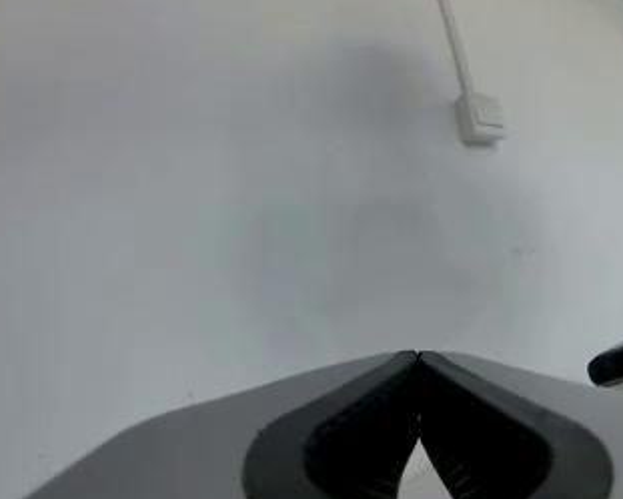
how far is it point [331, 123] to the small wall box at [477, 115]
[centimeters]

roughly 25.8 centimeters

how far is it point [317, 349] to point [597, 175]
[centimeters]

roughly 82.5 centimeters

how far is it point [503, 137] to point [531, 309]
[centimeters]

roughly 34.3 centimeters

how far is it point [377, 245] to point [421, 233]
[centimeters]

roughly 7.7 centimeters

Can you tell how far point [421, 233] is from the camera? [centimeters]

The camera is 44.9 centimeters from point [421, 233].

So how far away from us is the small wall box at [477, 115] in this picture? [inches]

Close to 17.1 inches.

